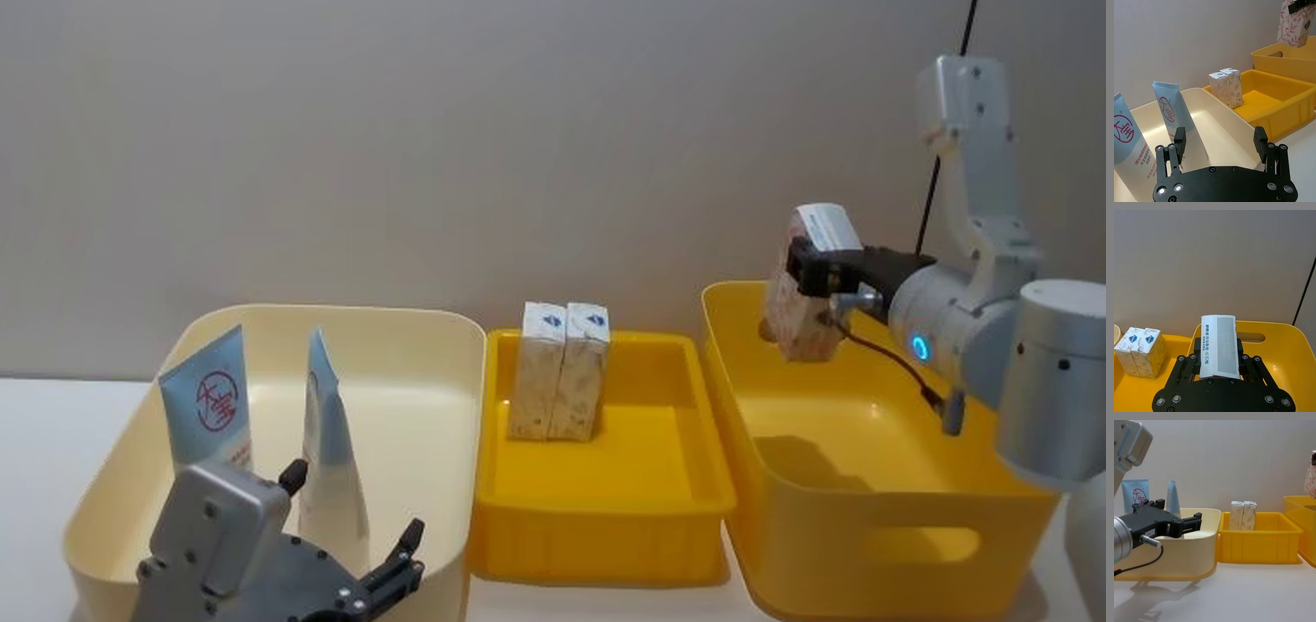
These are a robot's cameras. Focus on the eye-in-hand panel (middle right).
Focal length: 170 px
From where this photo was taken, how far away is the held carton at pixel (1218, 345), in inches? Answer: 5.8 in
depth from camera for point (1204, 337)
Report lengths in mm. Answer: 151 mm
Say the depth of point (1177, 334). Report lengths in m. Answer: 0.394 m
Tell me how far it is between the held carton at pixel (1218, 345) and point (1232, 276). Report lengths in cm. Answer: 16.2 cm
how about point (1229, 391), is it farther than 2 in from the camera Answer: Yes
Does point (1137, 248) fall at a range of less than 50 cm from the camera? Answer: Yes
